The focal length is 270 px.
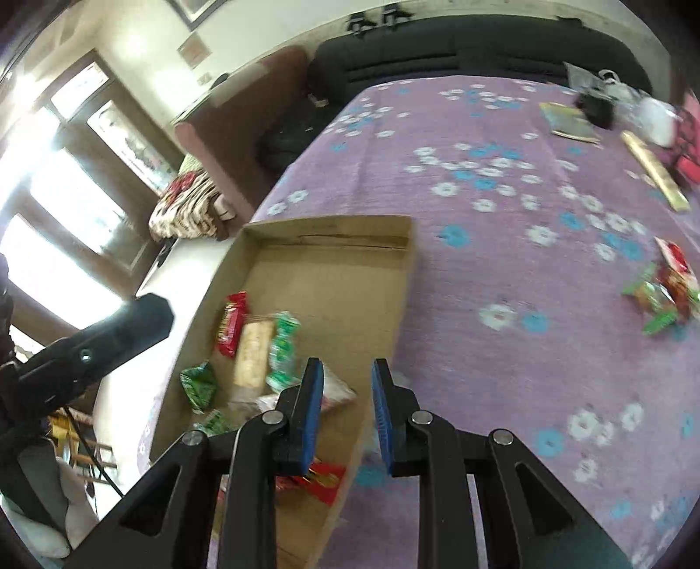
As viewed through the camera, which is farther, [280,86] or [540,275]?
[280,86]

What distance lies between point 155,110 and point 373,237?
3.257 m

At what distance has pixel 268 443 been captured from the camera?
0.221 feet

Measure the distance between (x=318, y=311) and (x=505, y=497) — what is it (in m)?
0.210

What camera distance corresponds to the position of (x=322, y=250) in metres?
0.275

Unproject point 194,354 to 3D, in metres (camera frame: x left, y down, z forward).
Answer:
(0.163, 0.062, 0.250)

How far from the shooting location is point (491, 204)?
22.8 centimetres

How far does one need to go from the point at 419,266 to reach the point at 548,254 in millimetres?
120

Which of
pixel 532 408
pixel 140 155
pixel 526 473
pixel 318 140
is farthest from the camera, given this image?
pixel 140 155

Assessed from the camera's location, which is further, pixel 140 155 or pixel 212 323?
pixel 140 155

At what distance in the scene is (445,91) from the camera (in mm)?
376

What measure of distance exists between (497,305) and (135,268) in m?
3.072

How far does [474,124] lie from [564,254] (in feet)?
0.806

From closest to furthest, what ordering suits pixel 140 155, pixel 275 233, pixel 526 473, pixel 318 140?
1. pixel 526 473
2. pixel 275 233
3. pixel 318 140
4. pixel 140 155

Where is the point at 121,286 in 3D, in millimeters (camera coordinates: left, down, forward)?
(2310, -105, 2050)

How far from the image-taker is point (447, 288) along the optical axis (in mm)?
208

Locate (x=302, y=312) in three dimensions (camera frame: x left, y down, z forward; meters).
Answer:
(0.041, 0.015, 0.246)

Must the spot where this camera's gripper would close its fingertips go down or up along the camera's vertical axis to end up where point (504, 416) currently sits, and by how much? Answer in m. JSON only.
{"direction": "down", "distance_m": 0.045}

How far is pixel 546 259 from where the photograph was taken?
0.181 meters

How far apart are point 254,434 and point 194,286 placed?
1978mm

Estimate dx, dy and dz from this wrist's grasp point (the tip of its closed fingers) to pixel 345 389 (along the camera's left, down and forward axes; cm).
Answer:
(0.2, 2.9, 5.5)

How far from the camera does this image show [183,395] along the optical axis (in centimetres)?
23.6

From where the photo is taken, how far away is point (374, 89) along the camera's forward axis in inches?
18.43

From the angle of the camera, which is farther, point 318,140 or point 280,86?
point 280,86

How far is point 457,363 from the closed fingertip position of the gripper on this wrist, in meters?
0.093

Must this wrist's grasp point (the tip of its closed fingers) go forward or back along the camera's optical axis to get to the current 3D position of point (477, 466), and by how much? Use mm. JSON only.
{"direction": "back", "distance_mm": 66}

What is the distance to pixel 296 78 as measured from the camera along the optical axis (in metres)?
1.155
